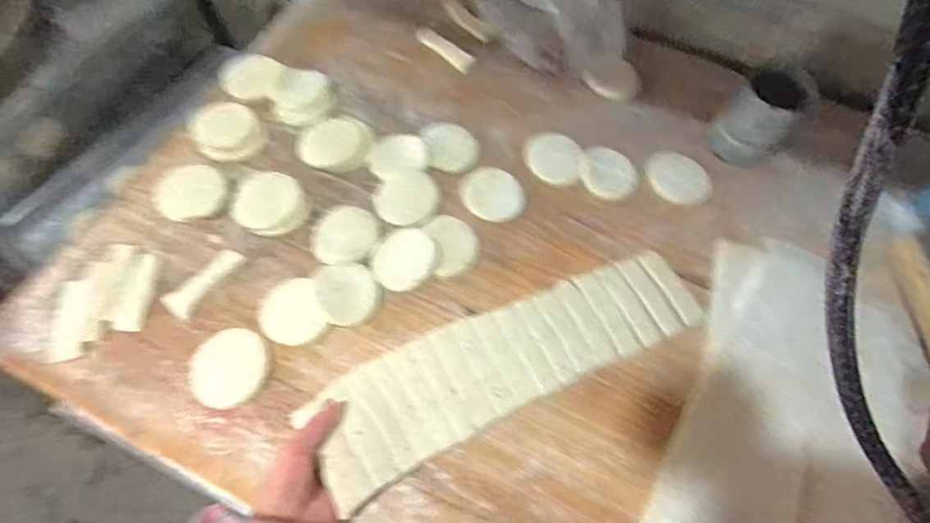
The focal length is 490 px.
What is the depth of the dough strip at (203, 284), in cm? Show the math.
Edge pixels: (170, 313), (233, 250)
Physical size ≈ 10.0 cm
Size in pixels = √((233 - 170)² + (313 - 250)²) = 89 px
Depth = focal length · physical size / size in pixels = 490 · 10.0 / 89 = 55.1 cm
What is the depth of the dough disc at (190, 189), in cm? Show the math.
Edge pixels: (151, 193), (228, 193)
Physical size ≈ 9.5 cm
Size in pixels = 228 - 151 = 77 px
Depth = focal length · physical size / size in pixels = 490 · 9.5 / 77 = 60.5 cm
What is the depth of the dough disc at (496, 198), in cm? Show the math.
Edge pixels: (459, 194), (525, 194)
Physical size ≈ 8.3 cm
Size in pixels = 525 - 459 = 66 px
Depth = focal length · physical size / size in pixels = 490 · 8.3 / 66 = 61.6 cm
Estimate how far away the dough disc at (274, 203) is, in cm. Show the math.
Edge pixels: (229, 210), (310, 210)
Physical size ≈ 9.7 cm
Size in pixels = 310 - 229 = 81 px
Depth = focal length · physical size / size in pixels = 490 · 9.7 / 81 = 58.7 cm
